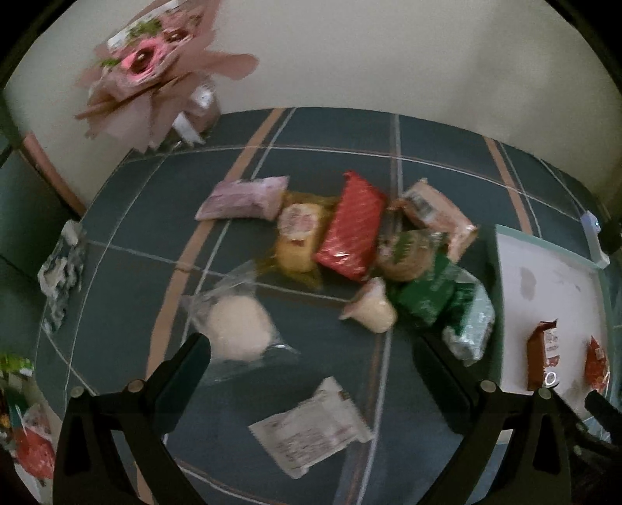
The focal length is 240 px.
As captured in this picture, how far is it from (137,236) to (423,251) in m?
0.382

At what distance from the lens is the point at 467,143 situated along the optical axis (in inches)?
12.90

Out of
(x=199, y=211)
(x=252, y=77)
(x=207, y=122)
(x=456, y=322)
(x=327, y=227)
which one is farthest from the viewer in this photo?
(x=207, y=122)

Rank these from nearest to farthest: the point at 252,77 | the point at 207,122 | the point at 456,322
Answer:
the point at 456,322, the point at 252,77, the point at 207,122

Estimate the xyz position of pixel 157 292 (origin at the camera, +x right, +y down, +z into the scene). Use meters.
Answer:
(-0.187, 0.032, 0.247)

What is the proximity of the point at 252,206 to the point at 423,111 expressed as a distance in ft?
1.254

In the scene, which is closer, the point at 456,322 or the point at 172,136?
the point at 456,322

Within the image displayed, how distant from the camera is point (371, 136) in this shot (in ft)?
1.119

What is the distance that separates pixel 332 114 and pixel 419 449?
20.27 inches

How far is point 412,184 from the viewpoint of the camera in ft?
0.932

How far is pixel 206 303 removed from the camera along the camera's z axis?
195 millimetres

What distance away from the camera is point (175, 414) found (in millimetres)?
64

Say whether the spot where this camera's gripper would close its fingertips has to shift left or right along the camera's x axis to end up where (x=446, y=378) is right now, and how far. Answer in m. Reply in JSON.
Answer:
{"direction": "right", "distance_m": 0.052}

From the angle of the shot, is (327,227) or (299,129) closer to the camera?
(327,227)

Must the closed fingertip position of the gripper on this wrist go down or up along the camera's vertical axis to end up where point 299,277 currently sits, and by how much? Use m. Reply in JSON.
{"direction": "up", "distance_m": 0.025}

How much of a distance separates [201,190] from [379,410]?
1.179 feet

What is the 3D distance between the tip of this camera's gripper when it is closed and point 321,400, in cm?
8.3

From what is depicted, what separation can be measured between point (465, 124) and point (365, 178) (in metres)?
0.299

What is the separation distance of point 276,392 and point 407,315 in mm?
136

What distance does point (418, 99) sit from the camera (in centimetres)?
33.5

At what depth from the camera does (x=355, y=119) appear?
371 millimetres

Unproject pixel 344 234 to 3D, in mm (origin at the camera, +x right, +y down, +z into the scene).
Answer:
(33, -31, 226)

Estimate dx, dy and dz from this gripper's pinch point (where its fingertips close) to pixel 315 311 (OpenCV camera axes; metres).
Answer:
(0.005, 0.008, 0.092)

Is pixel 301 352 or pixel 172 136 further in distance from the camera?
pixel 172 136

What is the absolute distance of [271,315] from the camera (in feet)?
0.736

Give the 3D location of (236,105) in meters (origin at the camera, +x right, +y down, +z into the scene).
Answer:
(-0.165, -0.361, 0.425)

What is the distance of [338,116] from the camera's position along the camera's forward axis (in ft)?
1.247
